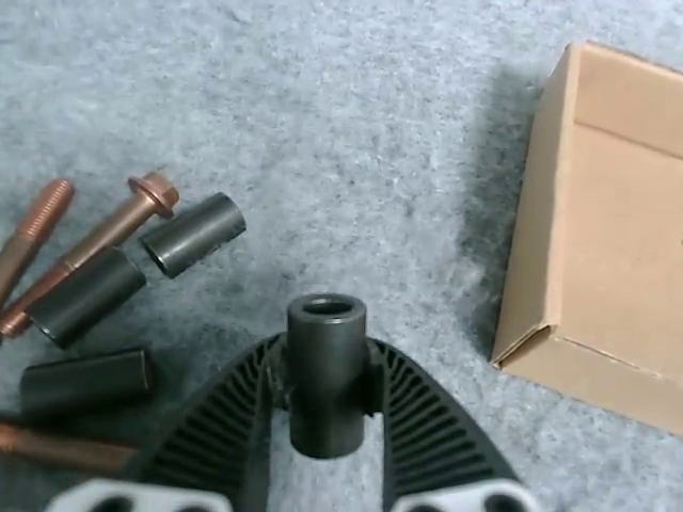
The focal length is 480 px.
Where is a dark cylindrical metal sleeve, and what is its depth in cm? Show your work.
Pixel: (211, 223)
Edges: (153, 259), (236, 206)
Size in the image = √((236 − 153)² + (259 − 206)²) = 98 px
Real size ≈ 3.4 cm
Depth = focal length × real size / size in the image = 480 × 3.4 / 98 = 16.7 cm
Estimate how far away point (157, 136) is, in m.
0.20
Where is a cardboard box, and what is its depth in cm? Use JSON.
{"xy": [591, 324], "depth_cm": 19.1}
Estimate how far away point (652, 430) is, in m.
0.17
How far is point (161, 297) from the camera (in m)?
0.17
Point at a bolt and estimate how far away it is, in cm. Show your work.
Pixel: (48, 208)
Edges: (15, 231), (40, 247)
Size in the image = √((40 − 15)² + (247 − 231)²) = 30 px
Real size ≈ 1.0 cm
Depth = focal length × real size / size in the image = 480 × 1.0 / 30 = 16.0 cm
